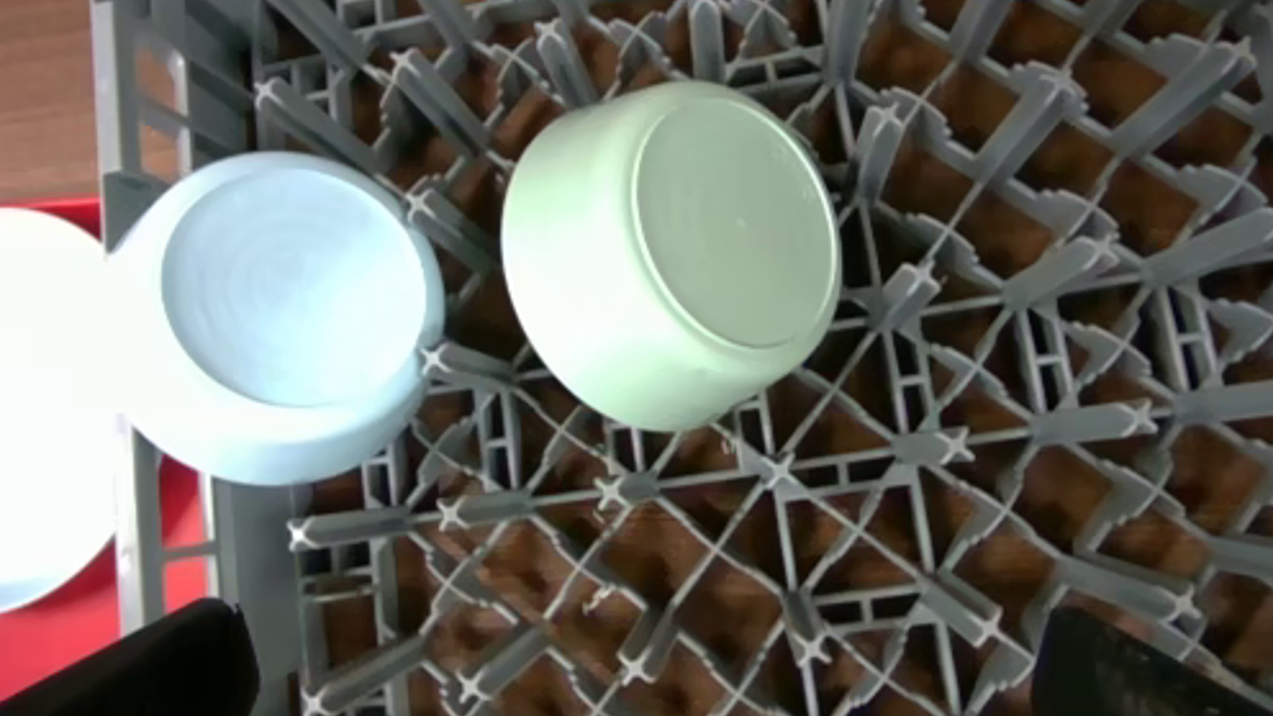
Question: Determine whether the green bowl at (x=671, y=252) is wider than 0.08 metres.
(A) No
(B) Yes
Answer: (B)

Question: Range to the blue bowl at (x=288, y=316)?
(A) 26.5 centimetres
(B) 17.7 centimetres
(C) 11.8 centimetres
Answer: (A)

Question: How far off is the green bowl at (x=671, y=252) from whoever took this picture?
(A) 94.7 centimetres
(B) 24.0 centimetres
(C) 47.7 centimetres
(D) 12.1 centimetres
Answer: (B)

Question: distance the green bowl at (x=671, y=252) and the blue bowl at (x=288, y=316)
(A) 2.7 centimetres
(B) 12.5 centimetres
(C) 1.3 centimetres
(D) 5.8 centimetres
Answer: (B)

